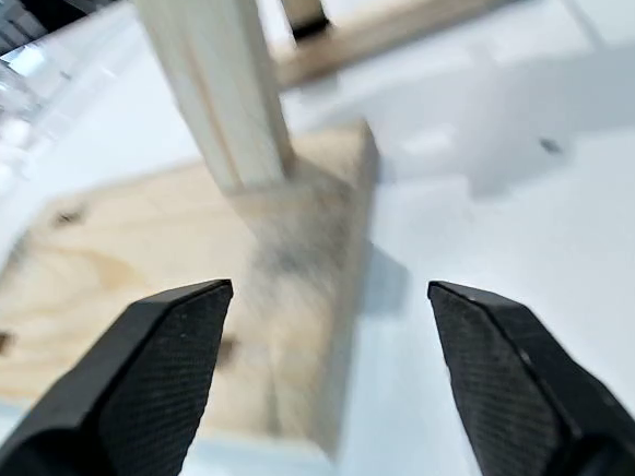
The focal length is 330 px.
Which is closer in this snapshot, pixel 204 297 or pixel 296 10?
pixel 204 297

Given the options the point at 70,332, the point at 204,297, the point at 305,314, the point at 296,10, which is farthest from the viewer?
the point at 296,10

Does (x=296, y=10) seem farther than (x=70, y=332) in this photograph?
Yes

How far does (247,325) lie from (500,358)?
0.086m

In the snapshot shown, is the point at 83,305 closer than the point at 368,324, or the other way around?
the point at 368,324

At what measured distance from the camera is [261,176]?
169 millimetres

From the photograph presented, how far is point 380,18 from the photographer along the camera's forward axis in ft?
0.714

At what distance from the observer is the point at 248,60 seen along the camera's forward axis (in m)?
0.136

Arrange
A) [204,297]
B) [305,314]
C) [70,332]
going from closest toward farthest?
[204,297], [305,314], [70,332]

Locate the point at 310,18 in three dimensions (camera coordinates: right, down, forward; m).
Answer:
(-0.004, -0.146, 0.234)

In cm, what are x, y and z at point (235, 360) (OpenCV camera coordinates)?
(-2.9, 4.3, 11.3)

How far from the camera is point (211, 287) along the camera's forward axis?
0.292ft

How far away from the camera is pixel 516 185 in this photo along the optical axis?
5.14 inches

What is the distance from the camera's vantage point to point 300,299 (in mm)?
122

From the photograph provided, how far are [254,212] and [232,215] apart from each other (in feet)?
0.035

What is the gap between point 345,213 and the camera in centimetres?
13.9

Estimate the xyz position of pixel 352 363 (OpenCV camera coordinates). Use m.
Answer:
(0.013, 0.045, 0.115)

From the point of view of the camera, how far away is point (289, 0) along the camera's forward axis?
0.227 m

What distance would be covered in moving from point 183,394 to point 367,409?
0.061m

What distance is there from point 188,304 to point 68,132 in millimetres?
406

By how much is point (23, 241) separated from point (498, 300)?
290mm

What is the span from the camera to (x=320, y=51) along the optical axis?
0.232 m

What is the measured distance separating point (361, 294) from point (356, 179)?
0.168 feet
